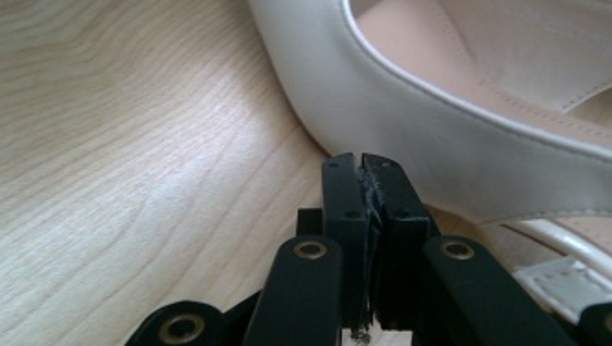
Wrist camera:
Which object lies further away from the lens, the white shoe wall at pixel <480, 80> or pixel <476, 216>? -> The white shoe wall at pixel <480, 80>, it's more distant.
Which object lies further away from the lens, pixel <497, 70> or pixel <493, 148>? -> Pixel <497, 70>, it's more distant.
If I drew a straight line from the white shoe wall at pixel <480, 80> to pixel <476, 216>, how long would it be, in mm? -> Close to 67 millimeters.
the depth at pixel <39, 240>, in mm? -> I'd say 97 millimeters.
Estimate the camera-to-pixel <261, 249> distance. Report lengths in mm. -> Maybe 114 millimeters.
